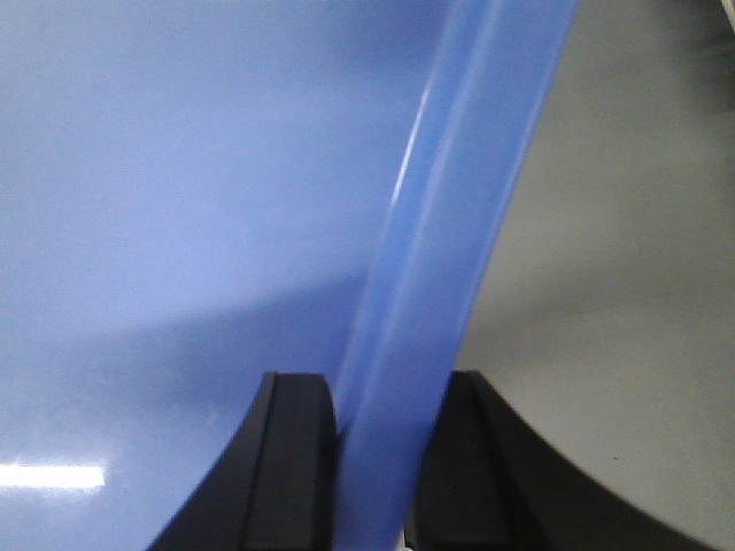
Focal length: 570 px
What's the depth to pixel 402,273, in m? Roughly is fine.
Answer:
0.10 m
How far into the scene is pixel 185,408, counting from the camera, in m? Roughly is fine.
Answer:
0.16 m
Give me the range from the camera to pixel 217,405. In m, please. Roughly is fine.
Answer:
0.16 m
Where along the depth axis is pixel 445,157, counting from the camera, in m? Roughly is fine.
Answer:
0.10 m
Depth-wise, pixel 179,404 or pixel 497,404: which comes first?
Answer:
pixel 497,404
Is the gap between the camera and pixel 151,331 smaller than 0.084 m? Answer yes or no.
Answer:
no
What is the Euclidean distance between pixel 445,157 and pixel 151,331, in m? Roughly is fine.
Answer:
0.10 m
